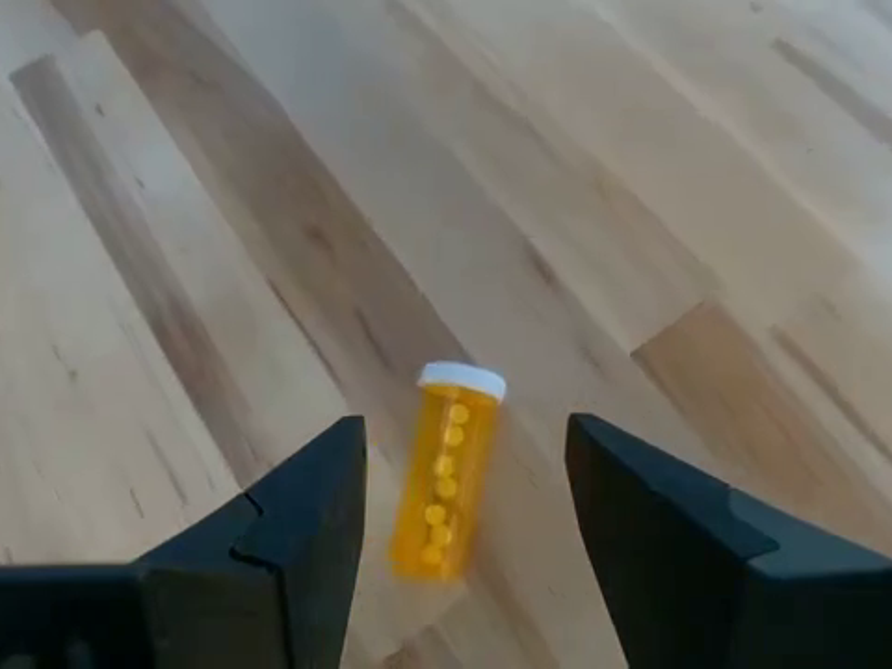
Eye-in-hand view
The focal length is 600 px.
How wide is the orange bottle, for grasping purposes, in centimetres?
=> 2.4 cm
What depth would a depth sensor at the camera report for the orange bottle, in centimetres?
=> 18.7 cm
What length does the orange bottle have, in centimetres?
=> 6.8 cm
